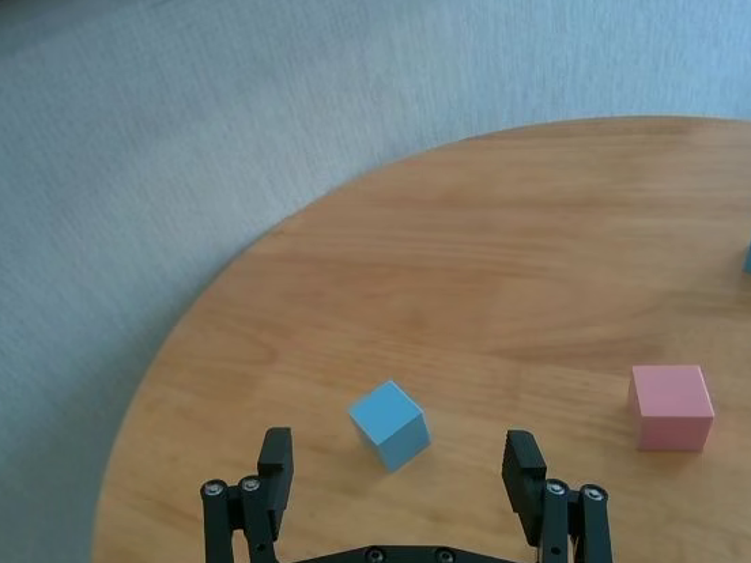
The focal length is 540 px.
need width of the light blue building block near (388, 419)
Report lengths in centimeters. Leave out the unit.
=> 3.3
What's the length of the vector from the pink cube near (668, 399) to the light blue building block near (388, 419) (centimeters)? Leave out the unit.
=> 13.5
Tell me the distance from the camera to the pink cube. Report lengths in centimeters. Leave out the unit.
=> 24.8
